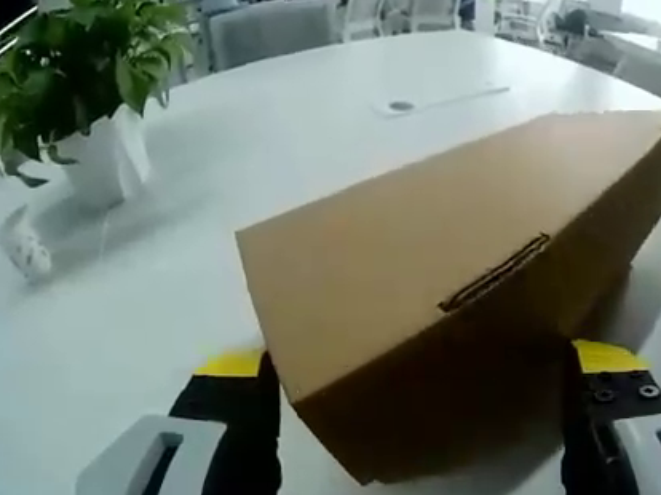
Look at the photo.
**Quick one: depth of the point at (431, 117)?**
About 48.0 centimetres.

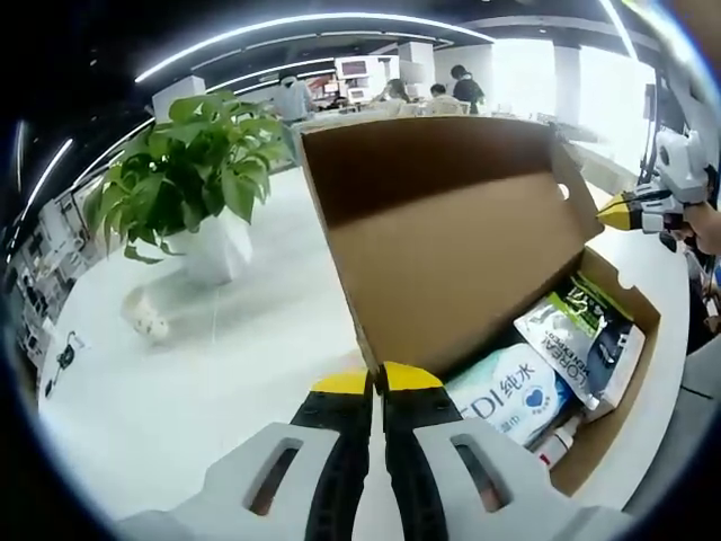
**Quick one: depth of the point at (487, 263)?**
About 18.0 centimetres.

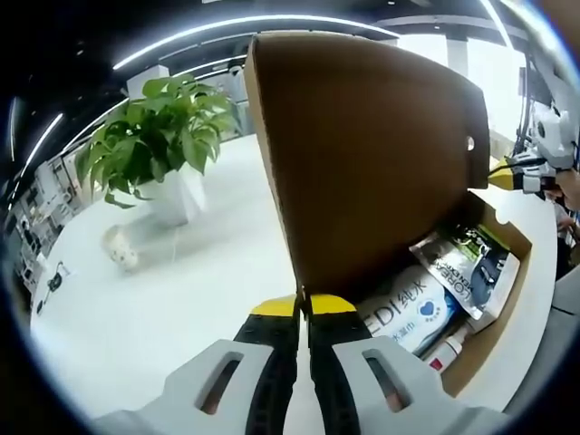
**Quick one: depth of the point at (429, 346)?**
About 11.5 centimetres.

